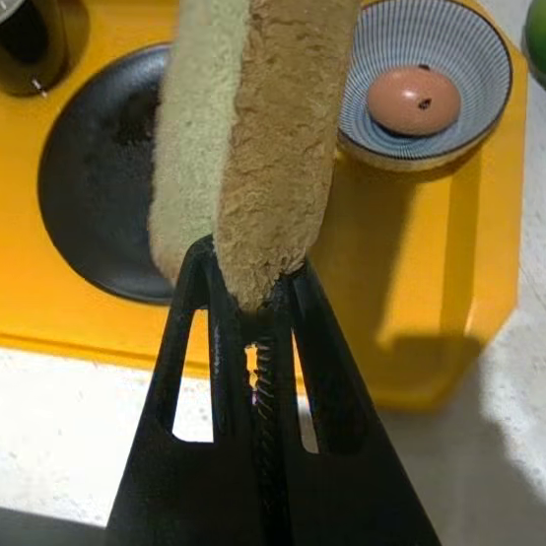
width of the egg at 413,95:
5.8 centimeters
